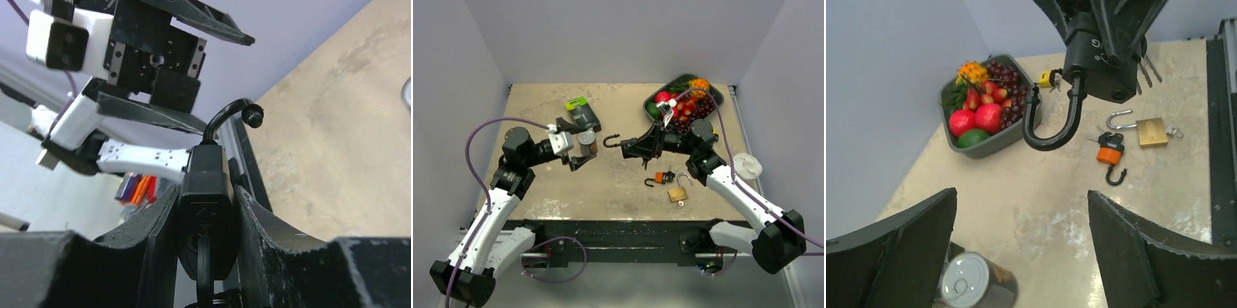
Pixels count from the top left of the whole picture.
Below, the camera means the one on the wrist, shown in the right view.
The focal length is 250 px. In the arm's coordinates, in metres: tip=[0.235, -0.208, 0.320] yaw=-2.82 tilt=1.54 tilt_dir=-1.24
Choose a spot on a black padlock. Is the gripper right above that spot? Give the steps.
Black padlock: pixel (1099, 61)
Where the gripper would land: (1107, 296)
Offset right in the picture ≈ 0.063 m (measured in the arm's xy plane; from this camera angle, the point appears left of the landing spot)
Offset up in the picture ≈ 0.076 m
Picture right, in the arm's axes = (cos(yaw), sin(yaw)) = (cos(-2.82), sin(-2.82)) = (-0.949, -0.316)
Picture up, in the arm's axes = (-sin(yaw), cos(yaw)) = (0.316, -0.949)
Move = offset right · picture right + offset up · picture up = 0.063 · (-0.949, -0.316) + 0.076 · (0.316, -0.949) = (-0.036, -0.092) m
New position = tip + move = (0.235, -0.208) + (-0.036, -0.092) = (0.199, -0.300) m
Distance to move = √((-0.036)² + (-0.092)²) = 0.099 m
Lined up (within 0.02 m)? 0.099 ≥ 0.02, so no
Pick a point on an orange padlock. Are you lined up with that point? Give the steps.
Orange padlock: pixel (1108, 156)
Where the gripper would land: (1107, 296)
Offset right in the picture ≈ 0.050 m
Offset up in the picture ≈ 0.233 m
Picture right, in the arm's axes = (cos(yaw), sin(yaw)) = (cos(-2.82), sin(-2.82)) = (-0.949, -0.316)
Picture up, in the arm's axes = (-sin(yaw), cos(yaw)) = (0.316, -0.949)
Move = offset right · picture right + offset up · picture up = 0.050 · (-0.949, -0.316) + 0.233 · (0.316, -0.949) = (0.026, -0.237) m
New position = tip + move = (0.235, -0.208) + (0.026, -0.237) = (0.261, -0.445) m
Distance to move = √(0.026² + (-0.237)²) = 0.238 m
Lined up (within 0.02 m)? 0.238 ≥ 0.02, so no
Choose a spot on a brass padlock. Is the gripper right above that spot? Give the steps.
Brass padlock: pixel (1150, 129)
Where the gripper would land: (1107, 296)
Offset right in the picture ≈ 0.141 m
Offset up in the picture ≈ 0.280 m
Picture right, in the arm's axes = (cos(yaw), sin(yaw)) = (cos(-2.82), sin(-2.82)) = (-0.949, -0.316)
Picture up, in the arm's axes = (-sin(yaw), cos(yaw)) = (0.316, -0.949)
Move = offset right · picture right + offset up · picture up = 0.141 · (-0.949, -0.316) + 0.280 · (0.316, -0.949) = (-0.045, -0.310) m
New position = tip + move = (0.235, -0.208) + (-0.045, -0.310) = (0.190, -0.518) m
Distance to move = √((-0.045)² + (-0.310)²) = 0.313 m
Lined up (within 0.02 m)? 0.313 ≥ 0.02, so no
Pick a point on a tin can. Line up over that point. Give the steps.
Tin can: pixel (970, 283)
Where the gripper would land: (1107, 296)
Offset right in the picture ≈ -0.163 m
Offset up in the picture ≈ 0.009 m
Picture right, in the arm's axes = (cos(yaw), sin(yaw)) = (cos(-2.82), sin(-2.82)) = (-0.949, -0.316)
Picture up, in the arm's axes = (-sin(yaw), cos(yaw)) = (0.316, -0.949)
Move = offset right · picture right + offset up · picture up = -0.163 · (-0.949, -0.316) + 0.009 · (0.316, -0.949) = (0.158, 0.043) m
New position = tip + move = (0.235, -0.208) + (0.158, 0.043) = (0.393, -0.165) m
Distance to move = √(0.158² + 0.043²) = 0.164 m
Lined up before moving (within 0.02 m)? 0.164 ≥ 0.02, so no
